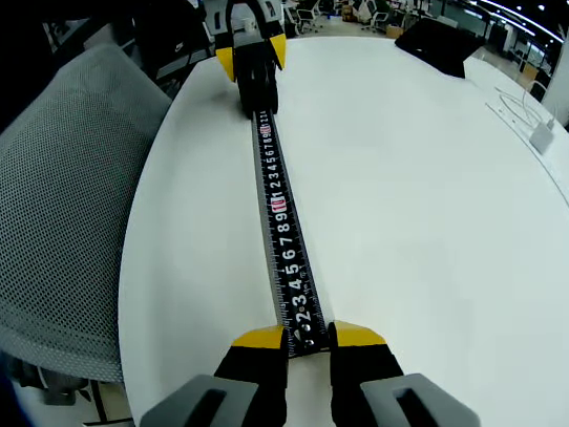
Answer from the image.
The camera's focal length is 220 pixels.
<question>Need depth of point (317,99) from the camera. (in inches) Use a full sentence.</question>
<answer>Relative to the camera, point (317,99) sits at a depth of 10.3 in.</answer>
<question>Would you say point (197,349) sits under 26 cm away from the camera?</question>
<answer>Yes.</answer>
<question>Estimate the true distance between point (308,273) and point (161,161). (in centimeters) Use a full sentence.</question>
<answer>The estimated distance from point (161,161) to point (308,273) is 21.9 cm.</answer>
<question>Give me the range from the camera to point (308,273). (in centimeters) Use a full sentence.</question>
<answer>In this image, the depth of point (308,273) is roughly 13.4 cm.</answer>
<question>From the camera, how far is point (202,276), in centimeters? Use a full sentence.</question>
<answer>Point (202,276) appears at a camera distance of 15.0 cm.</answer>
